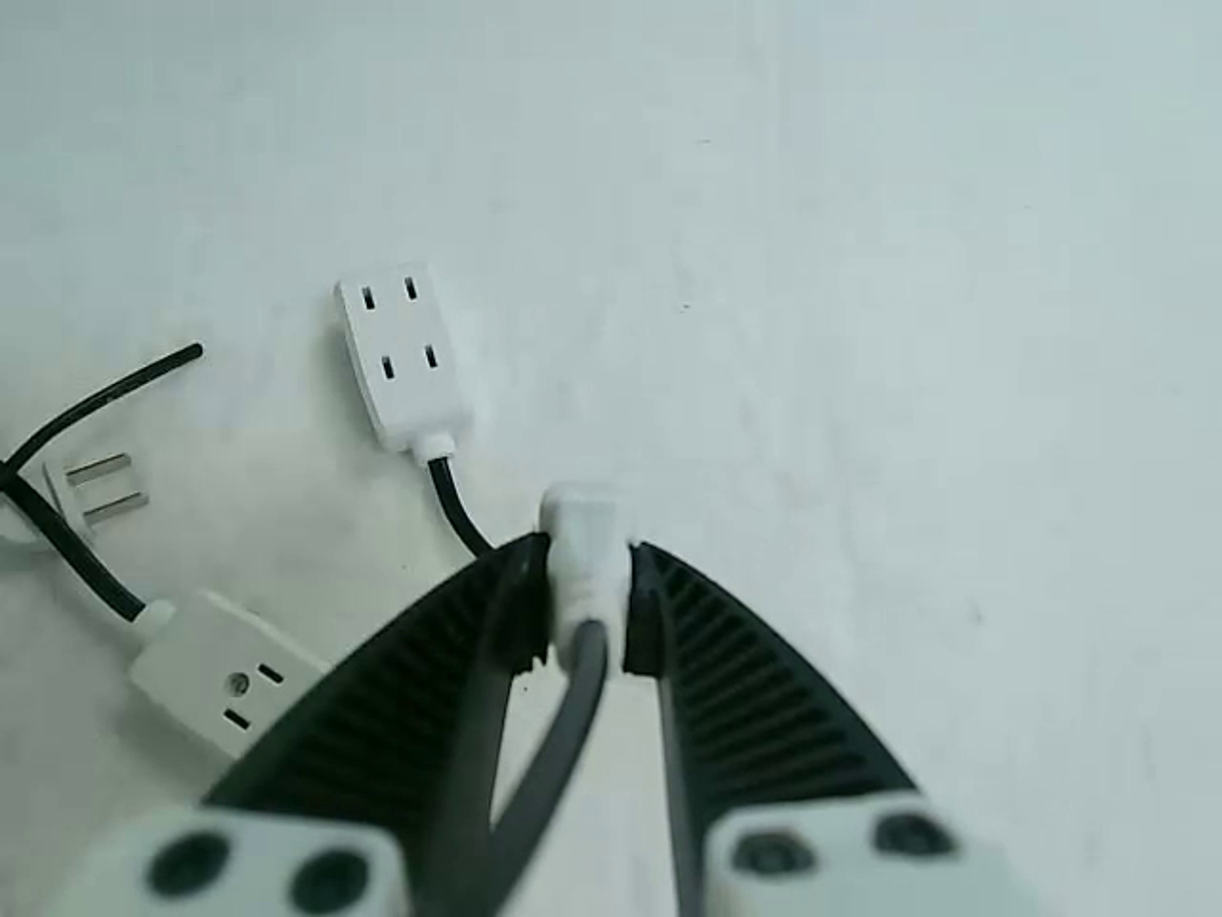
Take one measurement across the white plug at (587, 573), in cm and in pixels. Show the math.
True span ≈ 1.2 cm
Opposite edges: (549, 578), (628, 569)
Span in pixels = √((628 - 549)² + (578 - 569)²) = 80 px
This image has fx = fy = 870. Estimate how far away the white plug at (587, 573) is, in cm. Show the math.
Distance = focal length × true span / span in pixels = 870 × 1.2 / 80 = 13.1 cm
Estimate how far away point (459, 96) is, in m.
0.302
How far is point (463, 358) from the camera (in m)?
0.262
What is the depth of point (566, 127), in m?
0.298
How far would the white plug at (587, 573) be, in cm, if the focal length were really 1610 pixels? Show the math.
Distance = focal length × true span / span in pixels = 1610 × 1.2 / 80 = 24.1 cm
